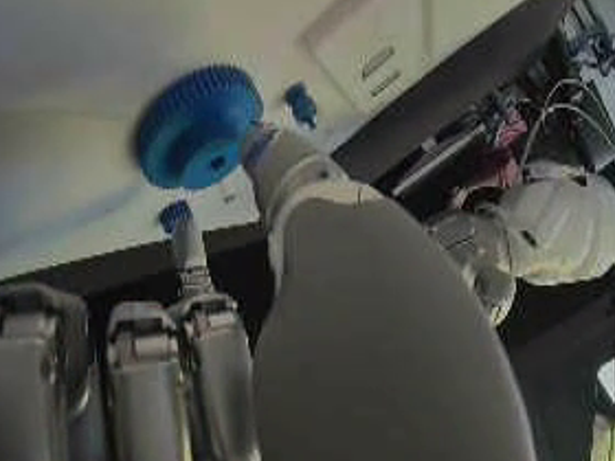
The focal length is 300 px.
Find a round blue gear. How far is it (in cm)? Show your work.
Location: (192, 137)
Edge pixels: (148, 179), (249, 78)
Size in the image = sqrt((249 - 148)^2 + (179 - 78)^2) = 143 px
Actual size: about 5.5 cm
Distance from the camera = focal length * actual size / size in the image = 300 * 5.5 / 143 = 11.5 cm
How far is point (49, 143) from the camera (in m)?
0.08
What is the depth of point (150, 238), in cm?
21.3
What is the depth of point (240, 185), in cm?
23.0
